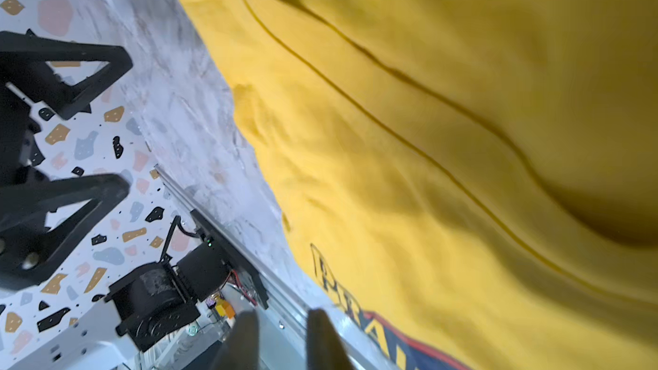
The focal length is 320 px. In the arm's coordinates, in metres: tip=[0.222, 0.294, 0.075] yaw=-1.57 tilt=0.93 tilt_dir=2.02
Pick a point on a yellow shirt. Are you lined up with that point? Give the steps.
Yellow shirt: pixel (474, 109)
Going straight down, the gripper lands at: (378, 238)
Offset right in the image ≈ 0.006 m
Offset up in the image ≈ 0.058 m
Image right, in the arm's axes = (cos(yaw), sin(yaw)) = (cos(-1.57), sin(-1.57)) = (0.001, -1.000)
Image up, in the arm's axes = (-sin(yaw), cos(yaw)) = (1.000, 0.001)
Move = offset right · image right + offset up · image up = 0.006 · (0.001, -1.000) + 0.058 · (1.000, 0.001) = (0.058, -0.006) m
New position = tip + move = (0.222, 0.294) + (0.058, -0.006) = (0.280, 0.288) m
Length of the move = √(0.058² + (-0.006)²) = 0.058 m
Lined up (within 0.02 m)? 0.058 ≥ 0.02, so no
